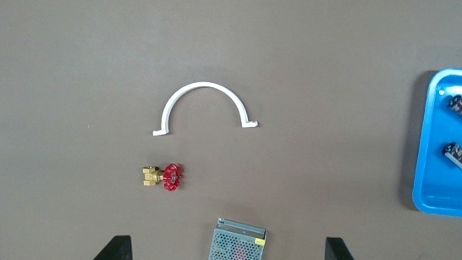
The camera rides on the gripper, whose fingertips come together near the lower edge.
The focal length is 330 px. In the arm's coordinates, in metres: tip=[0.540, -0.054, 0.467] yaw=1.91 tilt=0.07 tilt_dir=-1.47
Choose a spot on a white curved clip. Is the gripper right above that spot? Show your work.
White curved clip: pixel (247, 124)
Where the gripper would land: (260, 146)
Error right in the picture ≈ -0.024 m
Error up in the picture ≈ 0.044 m
Picture right, in the arm's axes = (cos(yaw), sin(yaw)) = (cos(1.91), sin(1.91)) = (-0.333, 0.943)
Picture up, in the arm's axes = (-sin(yaw), cos(yaw)) = (-0.943, -0.333)
Move = error right × picture right + error up × picture up = -0.024 × (-0.333, 0.943) + 0.044 × (-0.943, -0.333) = (-0.033, -0.037) m
New position = tip + move = (0.540, -0.054) + (-0.033, -0.037) = (0.507, -0.091) m
Distance to move = √((-0.033)² + (-0.037)²) = 0.050 m
Lined up (within 0.02 m)? 0.050 ≥ 0.02, so no
